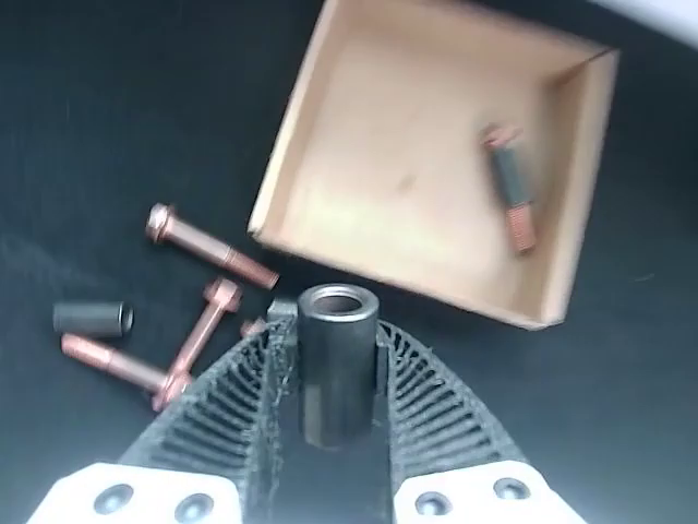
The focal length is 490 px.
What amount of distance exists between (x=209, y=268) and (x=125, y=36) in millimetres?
145

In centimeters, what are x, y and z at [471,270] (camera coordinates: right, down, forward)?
(6.4, 0.5, 28.3)

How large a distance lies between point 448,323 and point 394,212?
0.072 metres

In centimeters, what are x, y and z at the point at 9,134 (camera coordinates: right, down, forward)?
(-20.2, -7.3, 28.2)

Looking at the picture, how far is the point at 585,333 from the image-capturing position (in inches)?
11.45

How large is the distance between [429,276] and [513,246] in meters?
0.053

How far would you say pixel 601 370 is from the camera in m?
0.289

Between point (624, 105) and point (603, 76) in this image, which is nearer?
point (603, 76)

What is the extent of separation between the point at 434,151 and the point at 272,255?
0.113 metres

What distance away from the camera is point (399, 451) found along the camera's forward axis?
8.9 cm

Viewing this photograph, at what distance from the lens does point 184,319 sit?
27.9 centimetres

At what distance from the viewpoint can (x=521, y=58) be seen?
0.950 ft

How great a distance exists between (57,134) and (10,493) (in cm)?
20.1

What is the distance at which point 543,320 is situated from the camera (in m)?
0.244

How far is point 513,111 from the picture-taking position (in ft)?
0.960

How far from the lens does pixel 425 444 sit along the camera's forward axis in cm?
9.0

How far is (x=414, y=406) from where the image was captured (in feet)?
0.326

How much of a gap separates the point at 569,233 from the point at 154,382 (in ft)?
0.755

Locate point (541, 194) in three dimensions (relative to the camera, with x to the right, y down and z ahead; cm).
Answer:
(10.5, -3.9, 28.8)
